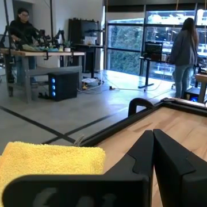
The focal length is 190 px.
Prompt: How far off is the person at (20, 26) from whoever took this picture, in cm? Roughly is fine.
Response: Somewhere near 345 cm.

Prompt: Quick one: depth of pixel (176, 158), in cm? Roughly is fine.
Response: Depth: 6 cm.

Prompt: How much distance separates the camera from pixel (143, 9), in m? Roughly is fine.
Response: That's 4.58 m.

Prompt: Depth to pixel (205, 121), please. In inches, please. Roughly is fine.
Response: I'd say 25 in.

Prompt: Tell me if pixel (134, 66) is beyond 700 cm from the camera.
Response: Nope

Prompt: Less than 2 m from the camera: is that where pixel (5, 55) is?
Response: Nope

